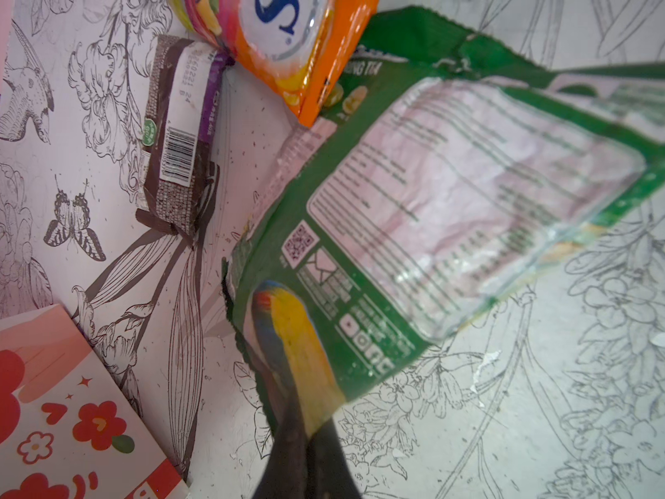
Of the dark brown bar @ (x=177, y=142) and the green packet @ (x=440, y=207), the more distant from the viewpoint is the dark brown bar.
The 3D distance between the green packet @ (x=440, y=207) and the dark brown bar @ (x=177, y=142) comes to 16.3 centimetres.
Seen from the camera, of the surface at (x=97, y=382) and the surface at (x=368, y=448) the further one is the surface at (x=97, y=382).
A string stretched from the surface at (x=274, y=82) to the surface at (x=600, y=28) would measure 13.1 centimetres.
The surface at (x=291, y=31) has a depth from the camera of 11.7 centimetres.
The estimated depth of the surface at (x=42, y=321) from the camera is 23.1 centimetres.
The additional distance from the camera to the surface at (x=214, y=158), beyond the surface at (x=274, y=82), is 5.2 centimetres.
